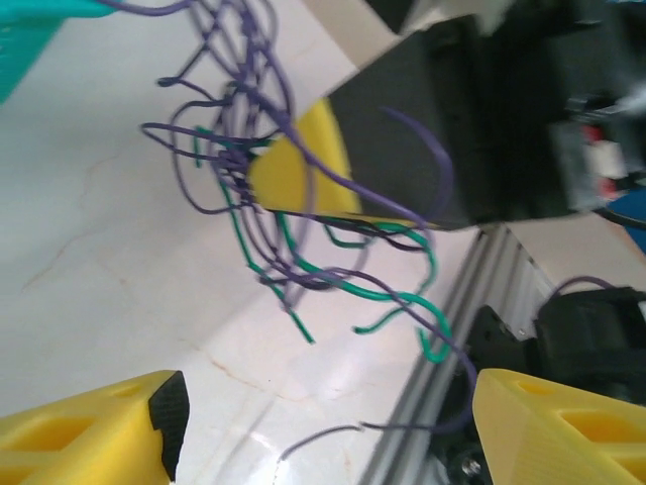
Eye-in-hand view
the green basket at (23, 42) left/right of gripper: Left
the green basket forward distance from tips along the approach axis: 13 cm
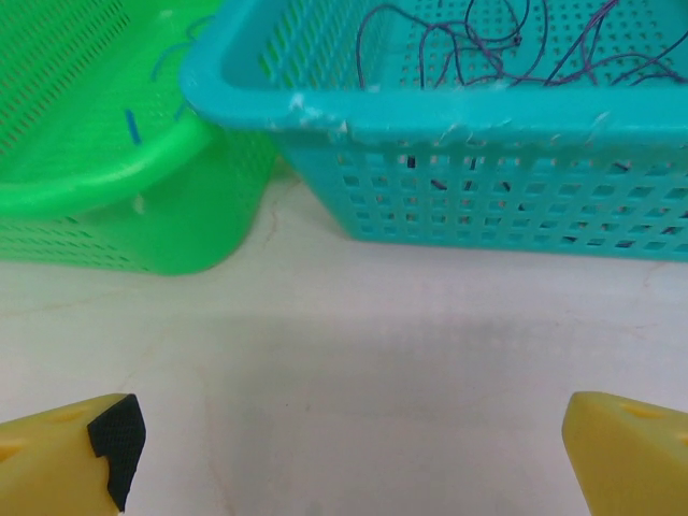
the green basket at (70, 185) left/right of gripper: Left
the green basket forward distance from tips along the approach axis: 6 cm
